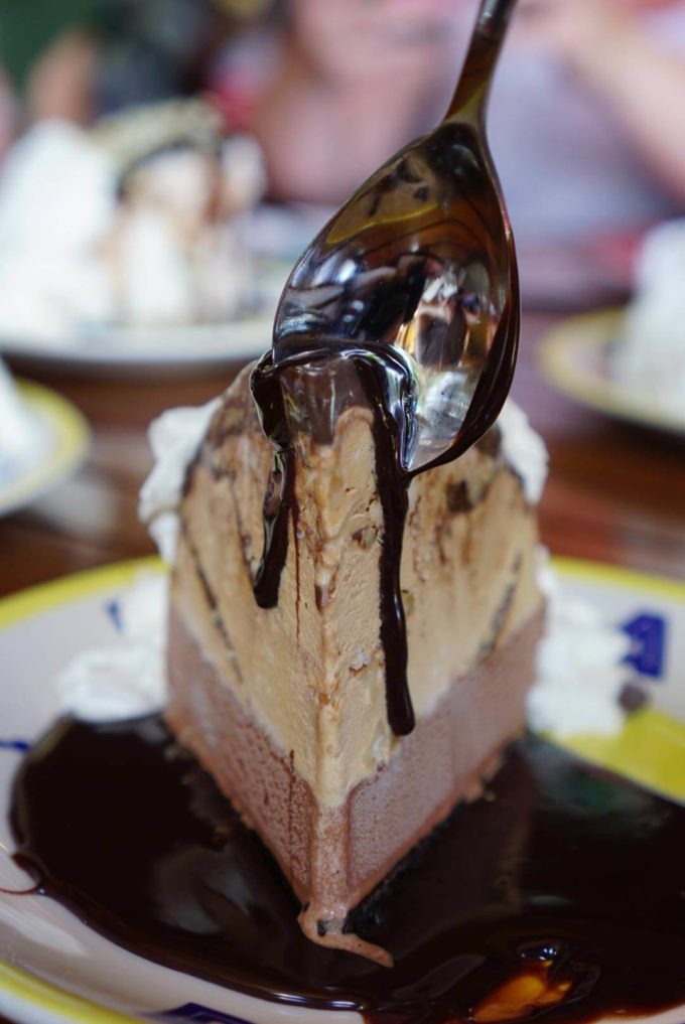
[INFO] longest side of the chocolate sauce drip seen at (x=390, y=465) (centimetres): 6
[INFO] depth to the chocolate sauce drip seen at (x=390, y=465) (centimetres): 26
